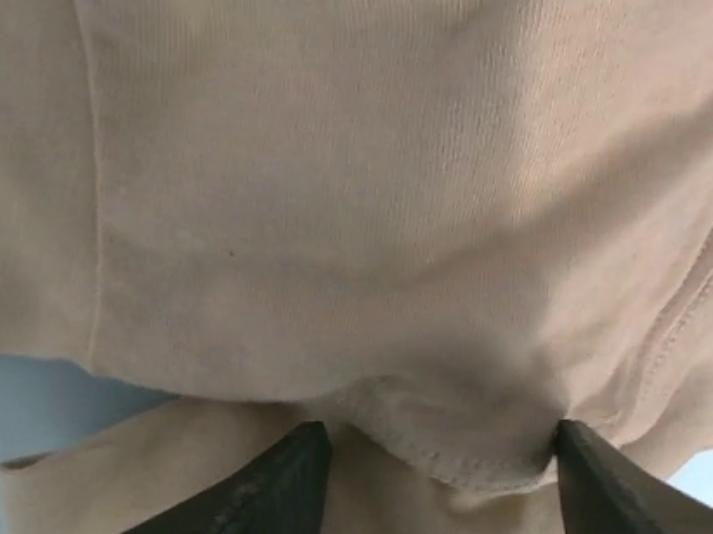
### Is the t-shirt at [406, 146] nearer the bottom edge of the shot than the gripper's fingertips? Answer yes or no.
no

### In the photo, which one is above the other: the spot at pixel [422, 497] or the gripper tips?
the gripper tips

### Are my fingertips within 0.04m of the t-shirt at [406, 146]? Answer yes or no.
no

